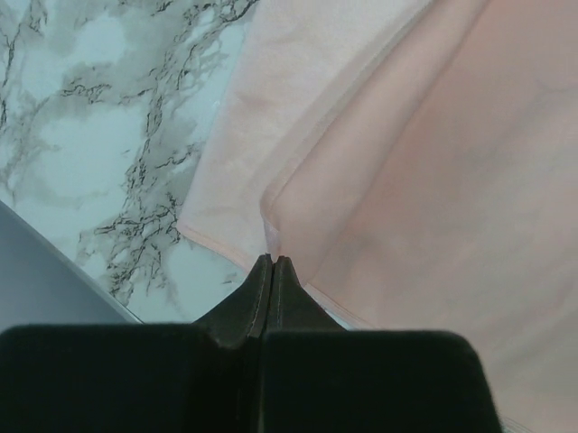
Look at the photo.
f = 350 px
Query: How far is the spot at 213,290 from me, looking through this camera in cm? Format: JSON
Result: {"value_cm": 26.3}
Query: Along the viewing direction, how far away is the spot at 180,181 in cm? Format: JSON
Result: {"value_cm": 24.6}
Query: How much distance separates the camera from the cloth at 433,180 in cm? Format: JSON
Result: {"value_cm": 20.5}
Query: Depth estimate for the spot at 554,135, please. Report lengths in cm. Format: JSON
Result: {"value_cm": 18.5}
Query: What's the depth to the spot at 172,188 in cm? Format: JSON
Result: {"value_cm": 24.8}
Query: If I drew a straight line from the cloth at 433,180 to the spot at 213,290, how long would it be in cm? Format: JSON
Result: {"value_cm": 17.0}
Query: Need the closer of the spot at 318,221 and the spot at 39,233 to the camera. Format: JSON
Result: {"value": "spot at 318,221"}
